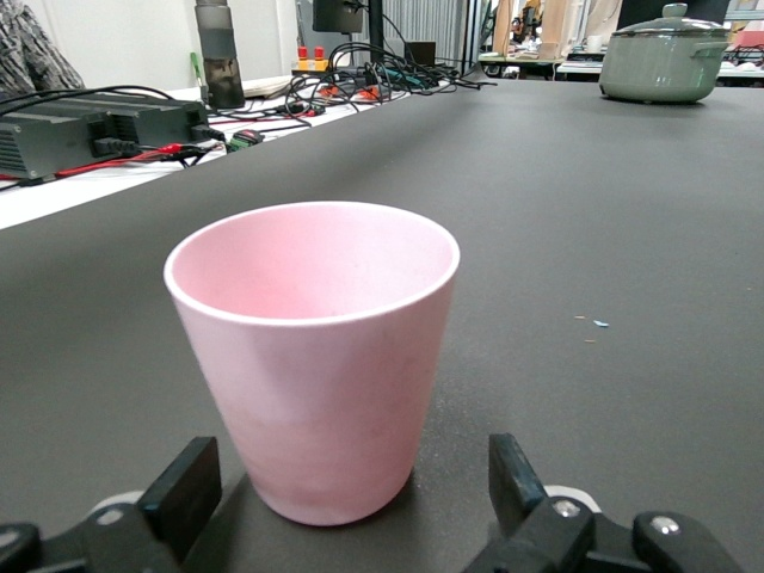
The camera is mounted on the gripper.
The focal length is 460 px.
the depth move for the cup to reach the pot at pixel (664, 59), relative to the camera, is farther
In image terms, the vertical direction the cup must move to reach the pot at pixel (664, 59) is up.
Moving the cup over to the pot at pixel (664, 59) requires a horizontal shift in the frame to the right.
